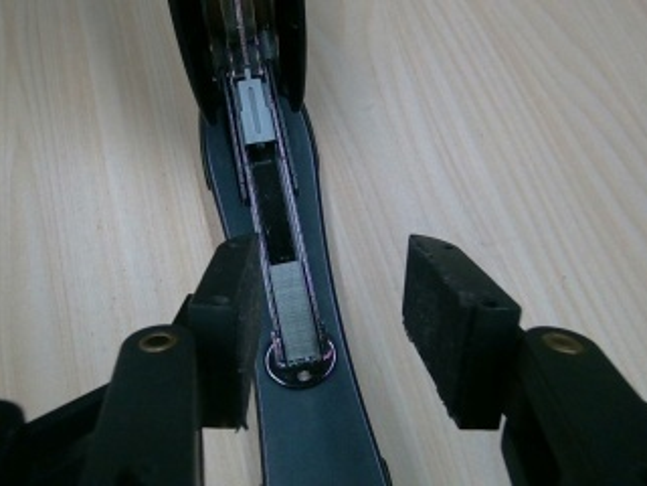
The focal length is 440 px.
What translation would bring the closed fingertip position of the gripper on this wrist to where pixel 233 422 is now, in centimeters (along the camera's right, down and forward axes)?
(-1.7, 2.5, -3.7)

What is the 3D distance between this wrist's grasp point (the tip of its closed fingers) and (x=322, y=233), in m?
0.085

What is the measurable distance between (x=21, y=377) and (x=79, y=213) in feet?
0.246

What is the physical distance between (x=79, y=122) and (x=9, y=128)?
0.114 ft

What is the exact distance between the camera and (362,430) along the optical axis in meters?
0.170

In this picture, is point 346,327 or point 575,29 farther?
point 575,29

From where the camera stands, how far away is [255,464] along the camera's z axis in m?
0.176

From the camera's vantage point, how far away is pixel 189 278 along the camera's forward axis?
0.195m

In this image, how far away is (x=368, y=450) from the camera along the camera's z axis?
168mm

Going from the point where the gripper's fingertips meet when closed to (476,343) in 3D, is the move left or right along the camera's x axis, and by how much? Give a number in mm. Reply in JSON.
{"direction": "right", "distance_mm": 23}

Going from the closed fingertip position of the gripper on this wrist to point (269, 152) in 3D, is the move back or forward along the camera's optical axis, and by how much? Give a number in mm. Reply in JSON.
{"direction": "forward", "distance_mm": 62}

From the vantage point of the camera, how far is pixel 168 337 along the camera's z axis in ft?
0.228

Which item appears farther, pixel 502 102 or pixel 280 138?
pixel 502 102

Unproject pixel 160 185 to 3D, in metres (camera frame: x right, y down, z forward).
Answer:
(-0.078, -0.028, 0.206)

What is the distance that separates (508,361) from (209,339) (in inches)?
1.93

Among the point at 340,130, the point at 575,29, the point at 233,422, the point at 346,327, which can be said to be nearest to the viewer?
the point at 233,422

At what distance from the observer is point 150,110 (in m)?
0.217

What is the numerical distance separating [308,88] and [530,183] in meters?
0.121

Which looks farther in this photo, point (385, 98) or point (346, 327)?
point (385, 98)

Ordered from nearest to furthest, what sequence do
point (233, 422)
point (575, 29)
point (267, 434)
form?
point (233, 422) → point (267, 434) → point (575, 29)

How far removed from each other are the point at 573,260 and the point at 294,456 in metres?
0.155

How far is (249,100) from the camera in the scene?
17.4cm

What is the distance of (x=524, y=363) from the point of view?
0.068m

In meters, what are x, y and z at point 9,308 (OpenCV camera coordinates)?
(-0.138, 0.029, 0.184)

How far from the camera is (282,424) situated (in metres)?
0.168

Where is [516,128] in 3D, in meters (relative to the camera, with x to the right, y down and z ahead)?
(0.098, -0.059, 0.231)

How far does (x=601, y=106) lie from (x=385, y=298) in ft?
0.517
